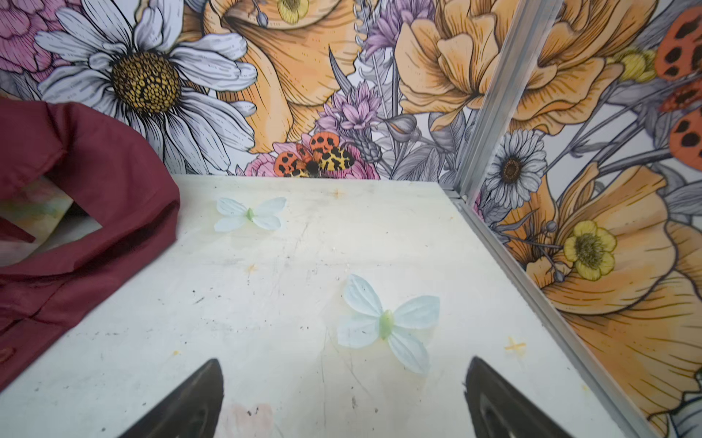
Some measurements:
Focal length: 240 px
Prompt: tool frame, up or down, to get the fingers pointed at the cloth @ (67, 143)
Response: You'd move up.

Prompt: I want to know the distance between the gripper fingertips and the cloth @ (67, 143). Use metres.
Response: It measures 0.418m.

